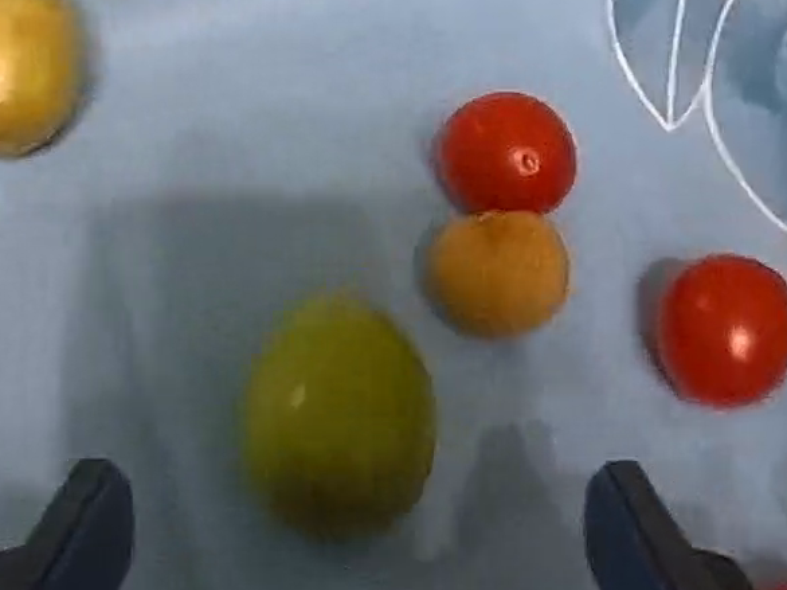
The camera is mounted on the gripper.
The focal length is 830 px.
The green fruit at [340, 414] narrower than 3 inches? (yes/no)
yes
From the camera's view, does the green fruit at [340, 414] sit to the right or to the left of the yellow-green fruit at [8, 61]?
right
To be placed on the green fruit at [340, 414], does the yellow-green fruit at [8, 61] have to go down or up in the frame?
down
